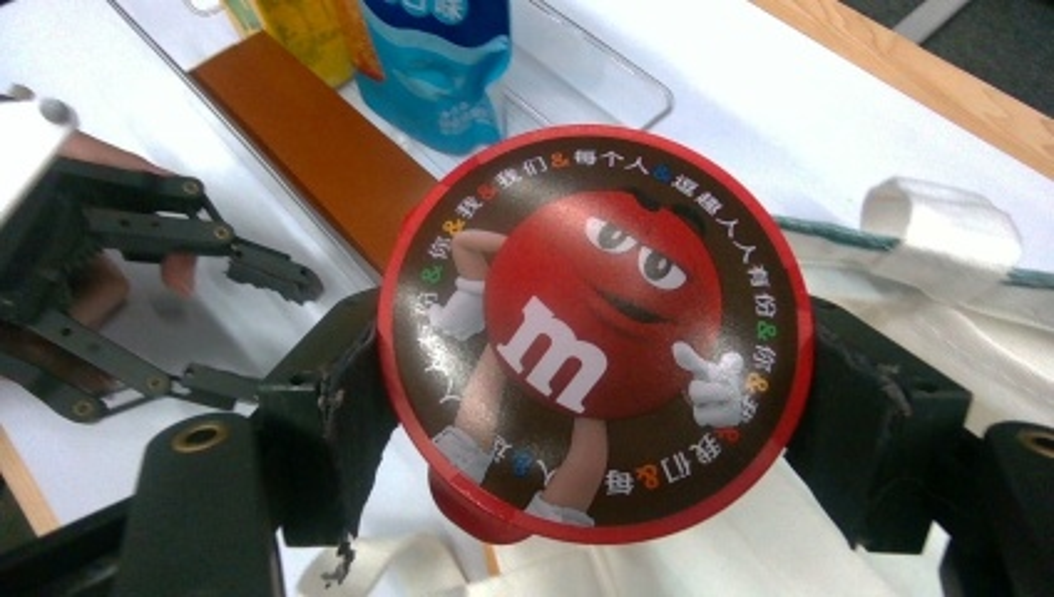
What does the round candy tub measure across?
0.066 m
